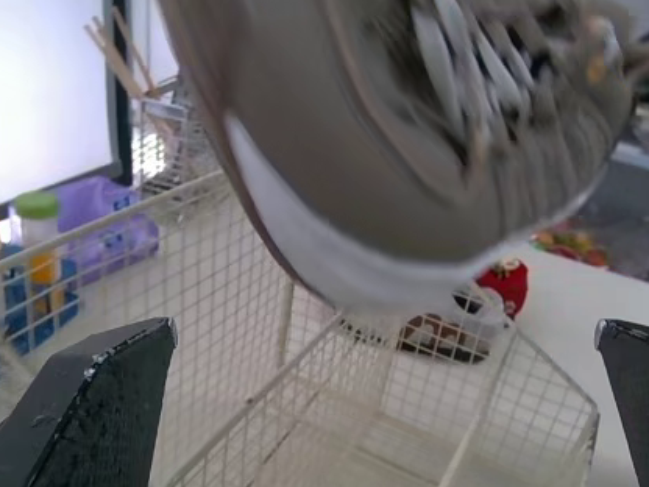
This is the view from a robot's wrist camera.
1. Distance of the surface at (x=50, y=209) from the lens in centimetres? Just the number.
49.1
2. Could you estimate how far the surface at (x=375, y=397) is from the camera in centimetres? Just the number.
49.5
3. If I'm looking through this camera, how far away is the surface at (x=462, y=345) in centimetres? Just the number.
55.2
